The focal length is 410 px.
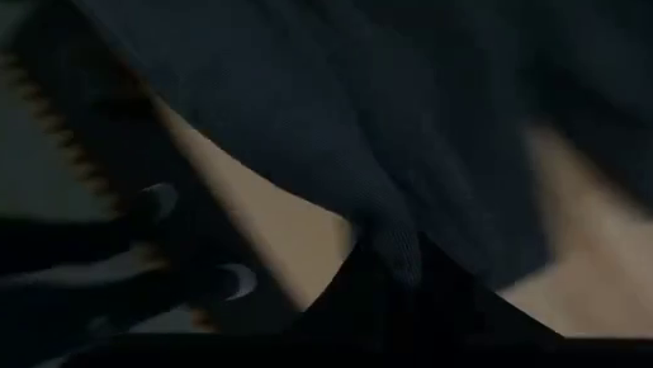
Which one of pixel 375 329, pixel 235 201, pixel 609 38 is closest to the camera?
pixel 375 329

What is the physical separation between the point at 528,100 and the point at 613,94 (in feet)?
0.154

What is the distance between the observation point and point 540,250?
0.259m

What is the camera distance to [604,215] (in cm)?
24.9

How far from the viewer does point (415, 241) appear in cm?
9.6

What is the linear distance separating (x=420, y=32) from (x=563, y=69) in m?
0.089

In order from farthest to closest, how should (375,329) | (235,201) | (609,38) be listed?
(235,201) > (609,38) > (375,329)

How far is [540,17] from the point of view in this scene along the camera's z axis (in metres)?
0.236

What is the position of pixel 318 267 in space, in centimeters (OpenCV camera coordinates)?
(-0.5, 6.1, 30.4)

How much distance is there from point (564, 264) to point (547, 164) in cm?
6.7

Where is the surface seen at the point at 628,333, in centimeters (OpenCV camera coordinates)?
(19.6, 9.7, 25.4)

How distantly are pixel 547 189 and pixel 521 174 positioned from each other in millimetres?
21

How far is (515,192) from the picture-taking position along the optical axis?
25.3 centimetres

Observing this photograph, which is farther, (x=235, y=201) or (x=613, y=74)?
(x=235, y=201)

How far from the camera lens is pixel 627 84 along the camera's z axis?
22.8cm

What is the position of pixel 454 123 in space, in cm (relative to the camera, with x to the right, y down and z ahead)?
(7.9, -3.7, 24.9)

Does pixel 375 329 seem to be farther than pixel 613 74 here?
No

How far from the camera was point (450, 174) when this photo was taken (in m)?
0.247

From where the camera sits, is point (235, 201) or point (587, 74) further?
point (235, 201)

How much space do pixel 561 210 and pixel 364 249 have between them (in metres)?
0.218

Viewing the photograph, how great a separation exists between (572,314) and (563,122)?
126 mm

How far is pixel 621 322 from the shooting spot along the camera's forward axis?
25.4cm

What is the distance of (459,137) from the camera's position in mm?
250
